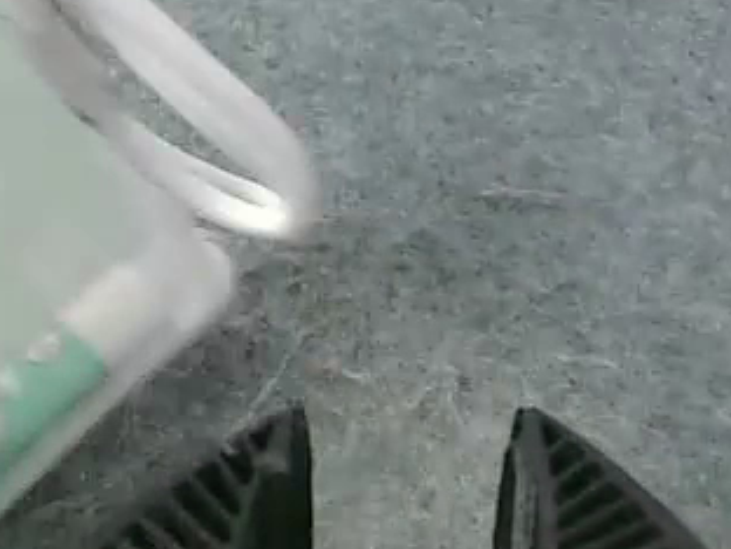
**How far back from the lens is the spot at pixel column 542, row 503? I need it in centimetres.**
10

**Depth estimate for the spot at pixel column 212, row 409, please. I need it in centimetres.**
29

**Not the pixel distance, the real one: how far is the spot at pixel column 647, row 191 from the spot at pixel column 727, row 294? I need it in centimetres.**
4

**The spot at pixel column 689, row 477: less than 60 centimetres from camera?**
Yes.

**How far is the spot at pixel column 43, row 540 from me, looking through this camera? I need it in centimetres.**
28

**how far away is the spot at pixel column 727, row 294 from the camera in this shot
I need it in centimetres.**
30

